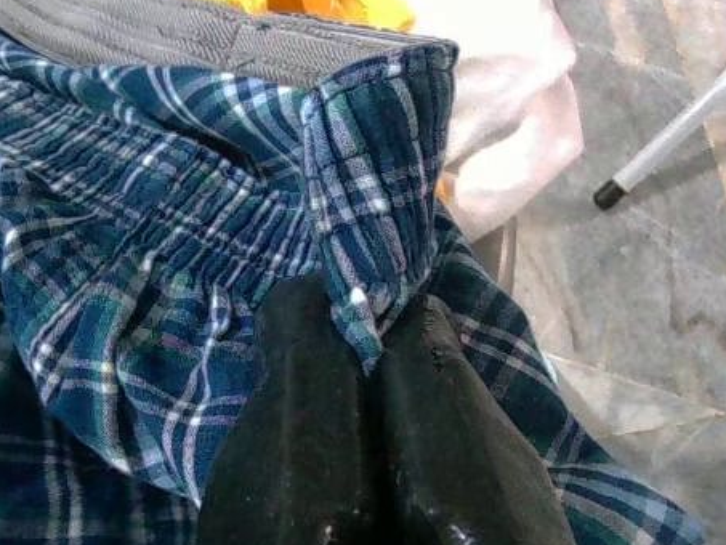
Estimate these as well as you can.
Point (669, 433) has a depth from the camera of 71 cm.
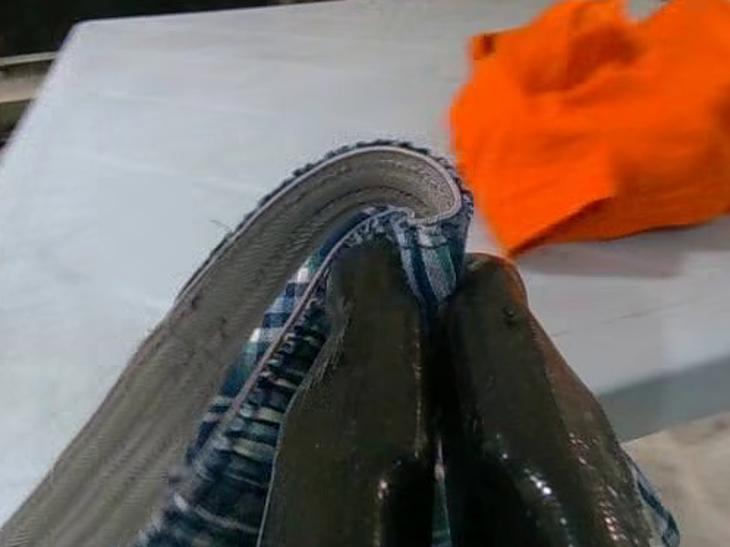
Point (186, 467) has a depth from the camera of 10 cm.
